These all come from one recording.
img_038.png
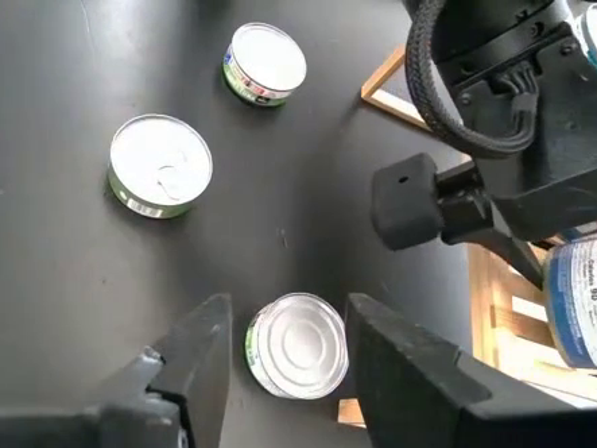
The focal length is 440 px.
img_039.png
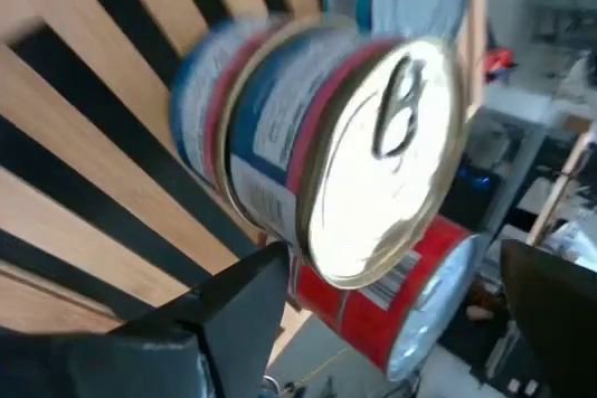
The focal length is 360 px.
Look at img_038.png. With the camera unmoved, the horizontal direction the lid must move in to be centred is right.
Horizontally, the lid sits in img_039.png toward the right.
